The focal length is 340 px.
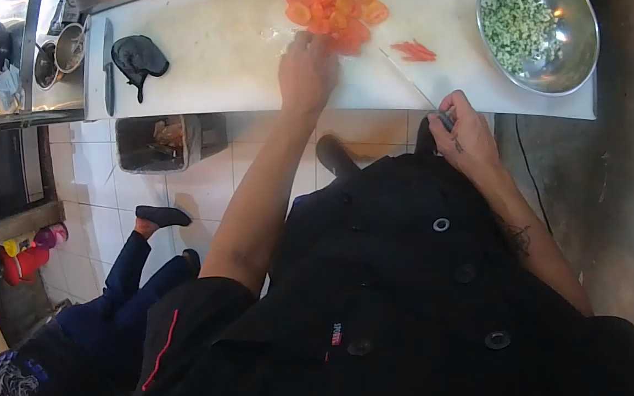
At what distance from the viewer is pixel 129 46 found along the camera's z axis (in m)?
0.59

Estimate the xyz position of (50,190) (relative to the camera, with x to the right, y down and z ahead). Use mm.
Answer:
(-1834, 3, 1801)

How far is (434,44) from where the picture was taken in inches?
21.09

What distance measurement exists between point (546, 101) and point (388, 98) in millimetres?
310

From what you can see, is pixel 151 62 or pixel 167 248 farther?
pixel 167 248

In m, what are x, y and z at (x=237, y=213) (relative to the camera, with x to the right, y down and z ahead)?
(-0.104, 0.021, 0.432)

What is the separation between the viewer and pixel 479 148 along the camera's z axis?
0.45 meters

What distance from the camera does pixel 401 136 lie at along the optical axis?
54.56 inches

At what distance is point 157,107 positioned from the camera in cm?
67.2

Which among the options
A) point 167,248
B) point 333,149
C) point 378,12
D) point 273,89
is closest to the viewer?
point 378,12

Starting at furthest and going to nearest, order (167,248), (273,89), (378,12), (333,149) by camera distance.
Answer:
(167,248) → (333,149) → (273,89) → (378,12)

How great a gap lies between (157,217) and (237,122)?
24.18 inches

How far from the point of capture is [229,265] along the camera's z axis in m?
0.40

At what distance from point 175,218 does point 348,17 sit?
4.611ft

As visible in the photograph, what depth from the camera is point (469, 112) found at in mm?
463

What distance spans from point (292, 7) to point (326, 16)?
0.07 m

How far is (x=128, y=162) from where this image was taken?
1343mm

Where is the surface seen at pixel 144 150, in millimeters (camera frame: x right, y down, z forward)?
(-784, -197, 1382)

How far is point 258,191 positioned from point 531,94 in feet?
1.66

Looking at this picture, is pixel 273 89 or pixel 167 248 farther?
pixel 167 248

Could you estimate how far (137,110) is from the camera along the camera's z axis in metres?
0.68

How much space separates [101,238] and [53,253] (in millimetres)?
625

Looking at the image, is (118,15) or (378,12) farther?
(118,15)
